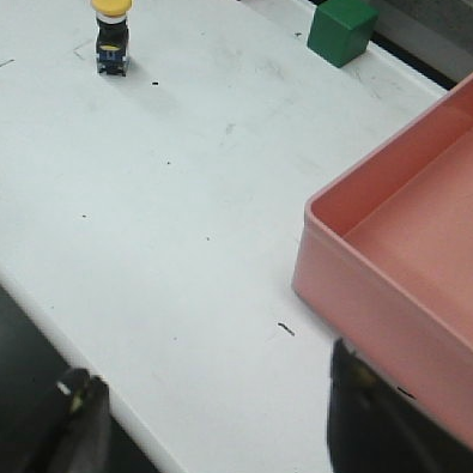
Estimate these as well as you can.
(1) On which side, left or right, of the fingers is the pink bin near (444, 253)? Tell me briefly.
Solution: From what I can see, right.
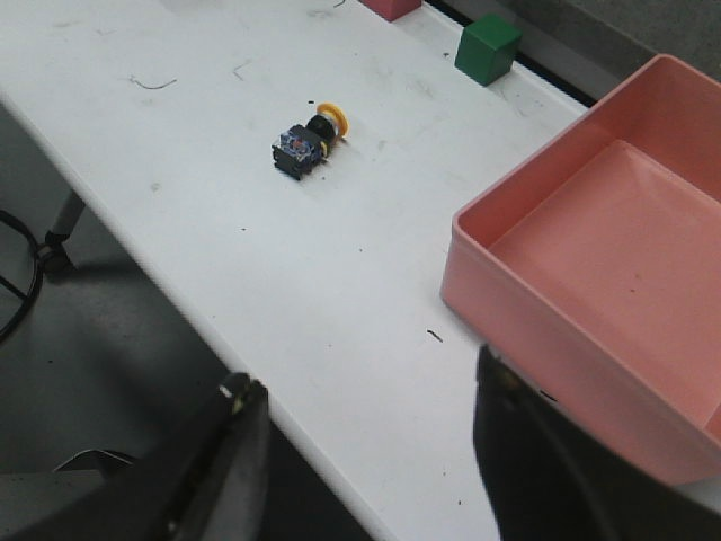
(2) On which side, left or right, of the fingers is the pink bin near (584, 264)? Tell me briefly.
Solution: From what I can see, right.
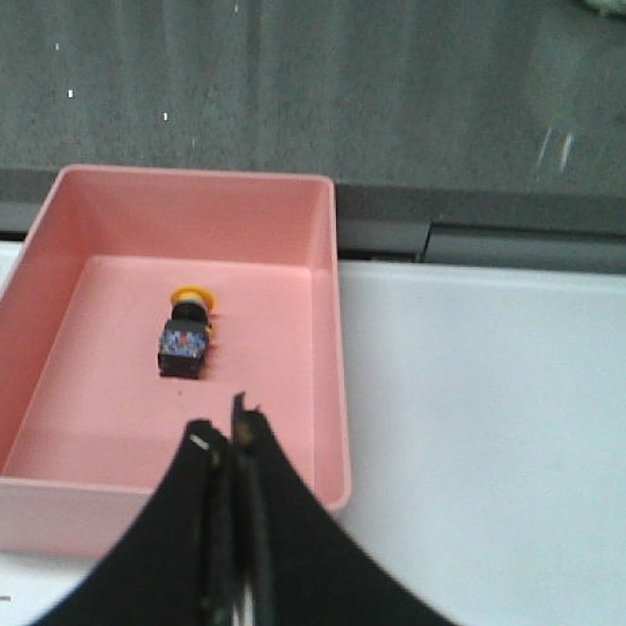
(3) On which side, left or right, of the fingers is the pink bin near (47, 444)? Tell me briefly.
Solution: From what I can see, left.
